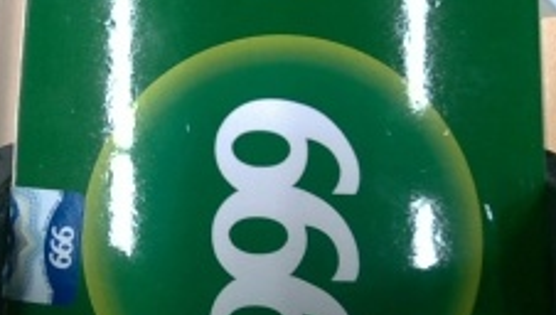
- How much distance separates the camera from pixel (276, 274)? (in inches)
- Depth: 2.9 inches.
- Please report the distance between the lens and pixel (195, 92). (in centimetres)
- 7.3 centimetres from the camera.
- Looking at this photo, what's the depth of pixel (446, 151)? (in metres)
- It's 0.078 metres away.
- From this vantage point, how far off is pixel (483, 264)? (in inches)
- Its depth is about 3.1 inches.
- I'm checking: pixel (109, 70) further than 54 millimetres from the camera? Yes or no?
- yes
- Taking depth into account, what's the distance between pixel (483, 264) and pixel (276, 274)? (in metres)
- Roughly 0.029 metres in a straight line.
